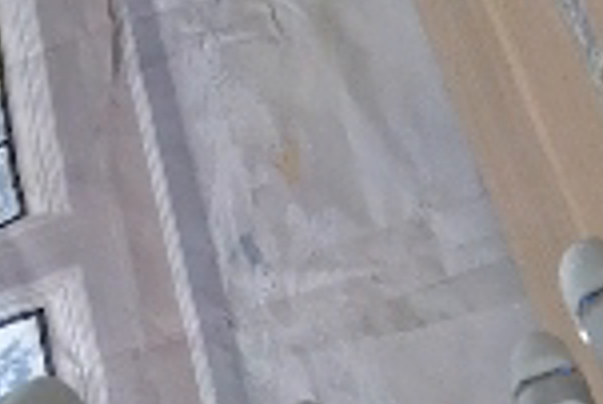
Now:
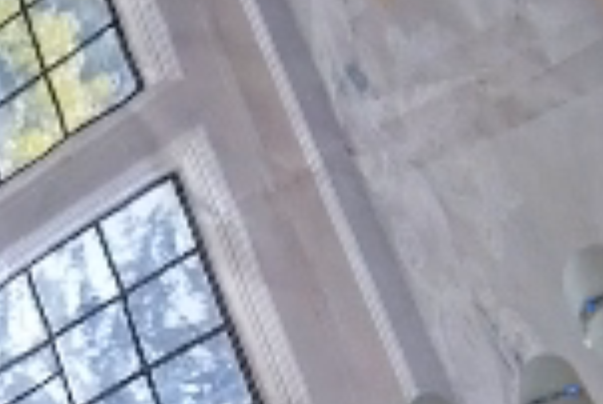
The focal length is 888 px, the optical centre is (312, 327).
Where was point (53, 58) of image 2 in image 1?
out of view
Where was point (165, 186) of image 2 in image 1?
[28, 322]
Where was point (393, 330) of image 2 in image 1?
out of view
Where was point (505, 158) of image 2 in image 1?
[388, 362]
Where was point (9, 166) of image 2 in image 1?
out of view
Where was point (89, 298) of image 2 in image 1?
out of view
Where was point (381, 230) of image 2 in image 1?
out of view
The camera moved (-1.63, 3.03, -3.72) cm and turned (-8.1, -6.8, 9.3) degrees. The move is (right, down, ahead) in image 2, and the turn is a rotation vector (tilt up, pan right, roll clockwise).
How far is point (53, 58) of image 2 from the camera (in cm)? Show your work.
Same point in image 1: out of view, so can't triangulate
Depth ≈ 67.1 cm
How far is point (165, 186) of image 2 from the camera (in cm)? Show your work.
Same point in image 1: (28, 322)
Lens distortion: small, but non-square pixels can throw off triangulation
Depth ≈ 62.7 cm
